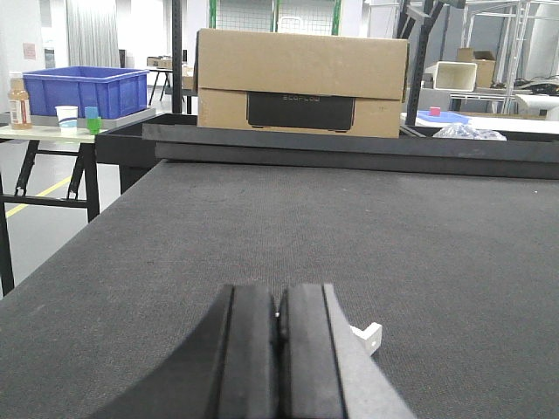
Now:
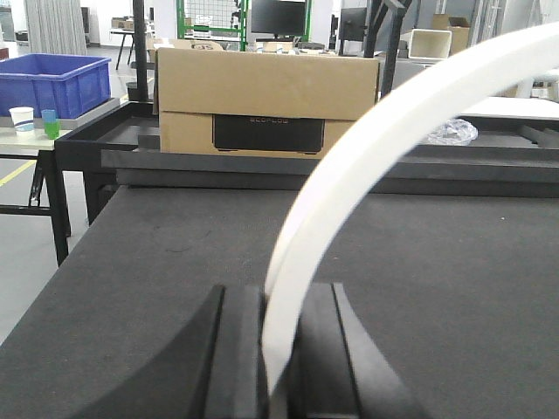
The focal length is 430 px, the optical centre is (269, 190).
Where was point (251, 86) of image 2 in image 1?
[285, 65]
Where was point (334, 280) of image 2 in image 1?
[366, 225]
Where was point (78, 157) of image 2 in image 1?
[116, 150]
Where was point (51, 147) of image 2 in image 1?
[92, 141]
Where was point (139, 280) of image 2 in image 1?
[178, 217]
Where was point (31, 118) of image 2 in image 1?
[75, 115]
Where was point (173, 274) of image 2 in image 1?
[210, 214]
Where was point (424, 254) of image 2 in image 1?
[456, 211]
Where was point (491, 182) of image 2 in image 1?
[522, 162]
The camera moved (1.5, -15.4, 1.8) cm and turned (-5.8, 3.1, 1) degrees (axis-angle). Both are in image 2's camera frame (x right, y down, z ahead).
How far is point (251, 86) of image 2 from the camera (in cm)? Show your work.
In image 1: (285, 65)
Lens distortion: small
Corrected for the turn = (285, 65) rotated by (5.8, -3.1, -1) degrees = (259, 16)
Parallax in y = 16 - 86 = -70 px
Pixels from centre = 16 - 190 = -174 px
Depth = (focal length * move down - pixels from centre * move ahead) / parallax = (430 * (-15.4) - (-174) * 1.8) / (-70) = (-6622 - (-313.2)) / (-70) = -6308.8 / (-70) = 90.1 cm
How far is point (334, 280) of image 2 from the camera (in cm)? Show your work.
In image 1: (366, 225)
Lens distortion: small
Corrected for the turn = (366, 225) rotated by (5.8, -3.1, -1) degrees = (342, 180)
Parallax in y = 180 - 280 = -100 px
Pixels from centre = 180 - 190 = -10 px
Depth = (focal length * move down - pixels from centre * move ahead) / parallax = (430 * (-15.4) - (-10) * 1.8) / (-100) = (-6622 - (-18)) / (-100) = -6604 / (-100) = 66.0 cm
